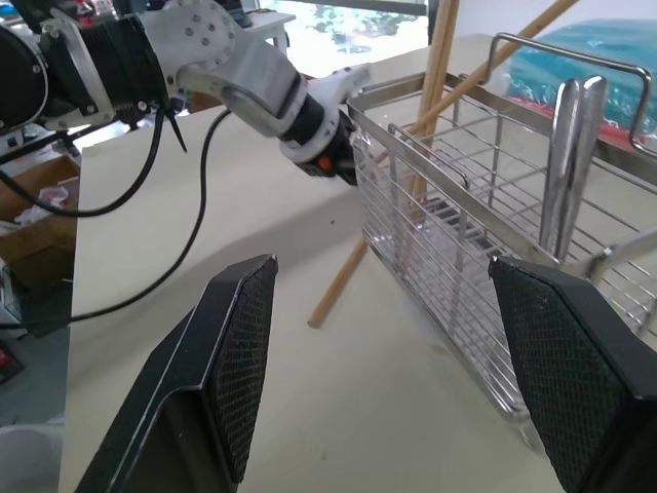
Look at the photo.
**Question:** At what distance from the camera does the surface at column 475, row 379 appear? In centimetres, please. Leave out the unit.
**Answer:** 26.4

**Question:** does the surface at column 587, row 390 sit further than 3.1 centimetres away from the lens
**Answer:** yes

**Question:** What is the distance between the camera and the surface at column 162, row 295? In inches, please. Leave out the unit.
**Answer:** 14.4

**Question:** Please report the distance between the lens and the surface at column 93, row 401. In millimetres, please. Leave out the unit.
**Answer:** 301

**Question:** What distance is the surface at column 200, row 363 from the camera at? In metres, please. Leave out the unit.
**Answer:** 0.060

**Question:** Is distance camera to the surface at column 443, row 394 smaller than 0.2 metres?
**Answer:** no

